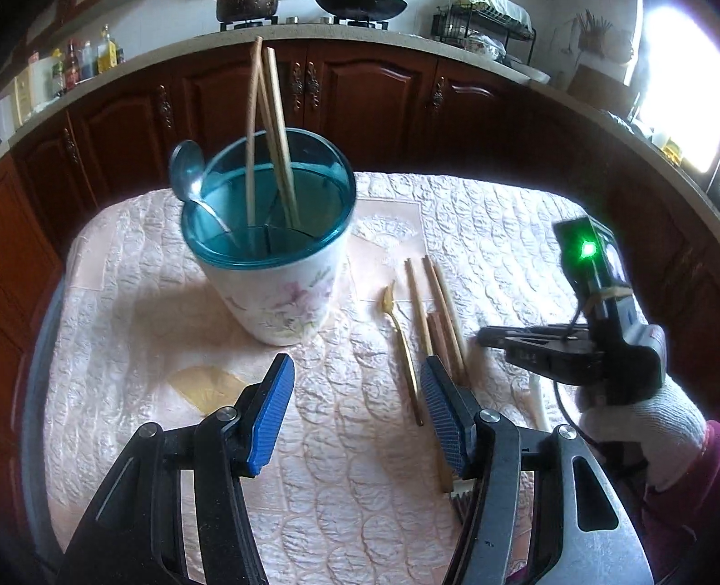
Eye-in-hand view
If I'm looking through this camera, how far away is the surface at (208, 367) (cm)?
20.4

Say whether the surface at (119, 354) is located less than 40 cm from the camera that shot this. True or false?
true

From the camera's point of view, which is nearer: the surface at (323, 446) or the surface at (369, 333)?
surface at (323, 446)

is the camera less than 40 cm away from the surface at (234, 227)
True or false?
true

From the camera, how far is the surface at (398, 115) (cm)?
76.1

